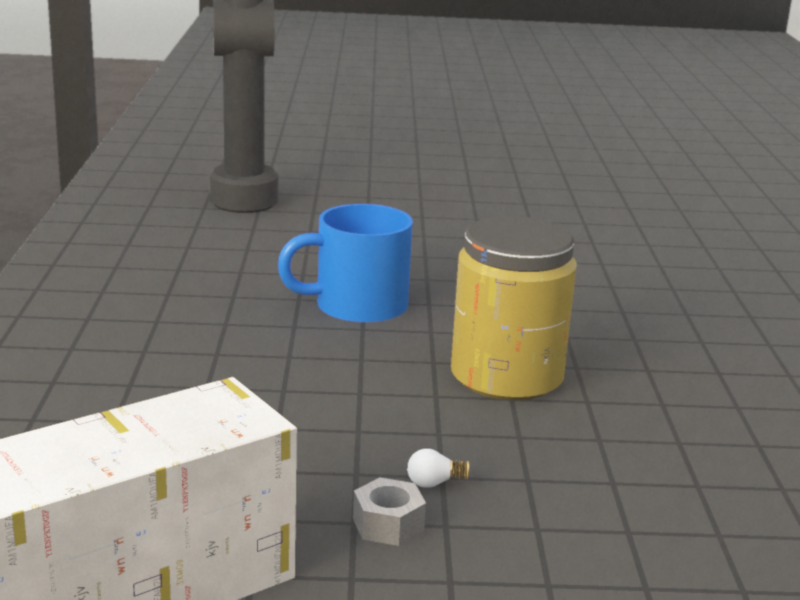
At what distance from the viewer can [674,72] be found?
6.363 feet

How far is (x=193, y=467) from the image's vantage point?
61.8 cm

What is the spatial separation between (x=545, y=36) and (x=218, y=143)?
0.887 metres

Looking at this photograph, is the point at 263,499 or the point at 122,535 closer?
the point at 122,535

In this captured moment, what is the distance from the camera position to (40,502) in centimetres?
57.3

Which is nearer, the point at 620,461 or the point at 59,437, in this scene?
the point at 59,437

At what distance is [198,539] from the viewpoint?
0.637 meters

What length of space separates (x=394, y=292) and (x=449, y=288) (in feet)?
0.290

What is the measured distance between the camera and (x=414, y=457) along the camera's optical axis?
2.545 feet

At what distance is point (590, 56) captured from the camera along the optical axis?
6.634ft

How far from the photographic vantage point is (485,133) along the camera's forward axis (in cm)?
156.0

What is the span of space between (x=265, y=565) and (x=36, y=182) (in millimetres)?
3204

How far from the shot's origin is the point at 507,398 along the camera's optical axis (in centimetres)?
89.4

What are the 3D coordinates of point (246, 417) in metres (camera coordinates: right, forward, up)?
(-0.083, 0.657, -0.063)

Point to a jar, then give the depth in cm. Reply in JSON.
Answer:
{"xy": [513, 307], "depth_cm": 86.2}

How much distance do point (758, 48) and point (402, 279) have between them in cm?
136.4

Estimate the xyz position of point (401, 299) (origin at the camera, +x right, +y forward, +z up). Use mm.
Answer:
(1, 1023, 0)

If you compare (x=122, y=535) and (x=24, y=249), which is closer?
(x=122, y=535)

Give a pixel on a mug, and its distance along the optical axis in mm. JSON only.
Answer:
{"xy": [357, 262], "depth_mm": 991}
